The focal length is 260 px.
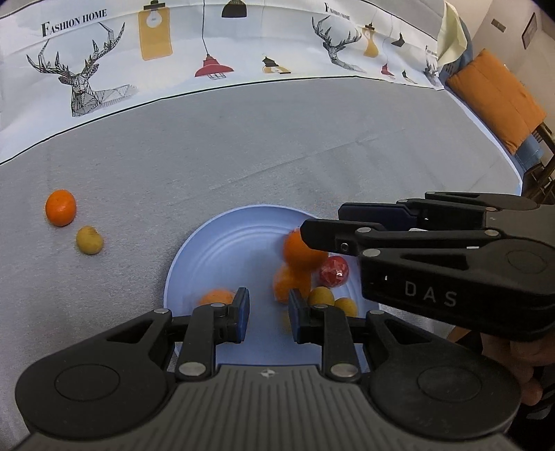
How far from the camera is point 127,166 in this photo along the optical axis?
0.916 ft

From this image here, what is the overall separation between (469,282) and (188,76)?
1.673 ft

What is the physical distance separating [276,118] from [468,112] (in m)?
1.03

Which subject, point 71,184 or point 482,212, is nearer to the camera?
point 482,212

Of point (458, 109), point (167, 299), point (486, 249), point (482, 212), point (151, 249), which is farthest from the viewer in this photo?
point (458, 109)

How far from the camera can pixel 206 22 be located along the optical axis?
1.253 ft

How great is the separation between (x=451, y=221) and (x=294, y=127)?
1.014ft

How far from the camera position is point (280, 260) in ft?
0.86

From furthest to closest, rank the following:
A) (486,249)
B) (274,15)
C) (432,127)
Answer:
(432,127) → (274,15) → (486,249)

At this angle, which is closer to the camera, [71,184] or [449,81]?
[71,184]

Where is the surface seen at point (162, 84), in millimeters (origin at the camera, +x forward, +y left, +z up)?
(380, 194, 263)

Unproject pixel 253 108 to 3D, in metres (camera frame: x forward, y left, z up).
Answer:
(0.392, 0.028, 0.203)

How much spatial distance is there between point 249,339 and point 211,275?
0.226 feet

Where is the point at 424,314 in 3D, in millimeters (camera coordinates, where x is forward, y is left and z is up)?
(76, -55, -30)

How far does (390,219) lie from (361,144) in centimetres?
29.4

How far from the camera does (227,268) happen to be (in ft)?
0.80

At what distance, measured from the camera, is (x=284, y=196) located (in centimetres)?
31.2

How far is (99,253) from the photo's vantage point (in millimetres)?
219

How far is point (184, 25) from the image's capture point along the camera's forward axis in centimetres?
36.5

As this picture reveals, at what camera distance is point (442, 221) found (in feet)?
0.45

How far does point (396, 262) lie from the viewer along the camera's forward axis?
0.08 metres

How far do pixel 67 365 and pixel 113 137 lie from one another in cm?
34.3
